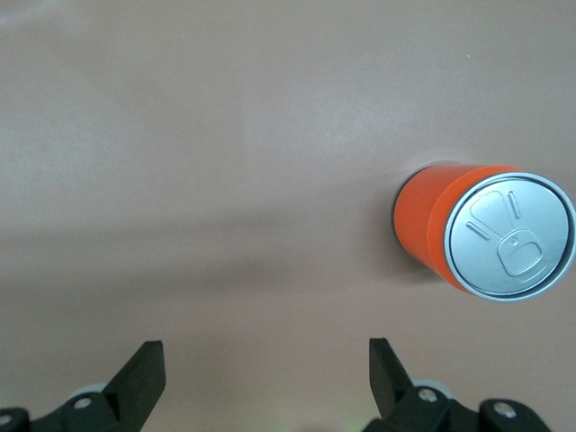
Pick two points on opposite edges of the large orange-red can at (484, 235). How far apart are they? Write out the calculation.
Physical size ≈ 16.9 cm
Edge pixels: (482, 297), (487, 166)
Size in the image = √((487 − 482)² + (297 − 166)²) = 131 px
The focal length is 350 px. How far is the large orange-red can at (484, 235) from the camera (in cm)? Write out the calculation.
Distance = focal length × physical size ÷ size in the image = 350 × 16.9 ÷ 131 = 45.2 cm
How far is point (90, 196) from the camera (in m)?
0.644
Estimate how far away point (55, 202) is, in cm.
64.7
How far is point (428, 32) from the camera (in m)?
0.585
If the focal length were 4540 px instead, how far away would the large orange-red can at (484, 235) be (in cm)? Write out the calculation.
Distance = focal length × physical size ÷ size in the image = 4540 × 16.9 ÷ 131 = 585.7 cm
